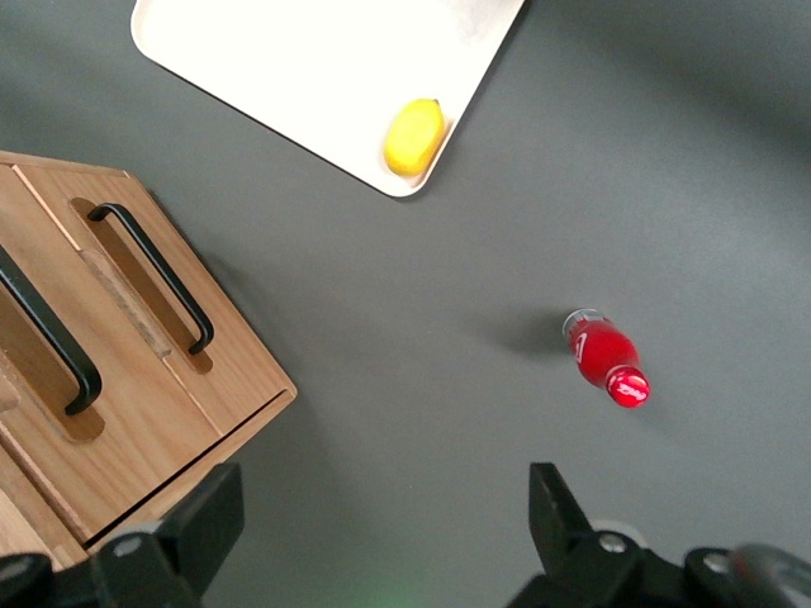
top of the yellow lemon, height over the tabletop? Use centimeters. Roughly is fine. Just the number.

5

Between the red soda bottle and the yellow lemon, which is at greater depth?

yellow lemon

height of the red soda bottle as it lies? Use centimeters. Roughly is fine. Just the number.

19

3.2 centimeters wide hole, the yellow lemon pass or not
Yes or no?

No

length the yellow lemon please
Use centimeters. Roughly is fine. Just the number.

8

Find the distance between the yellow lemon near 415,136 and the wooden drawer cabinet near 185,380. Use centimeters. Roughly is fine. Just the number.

32

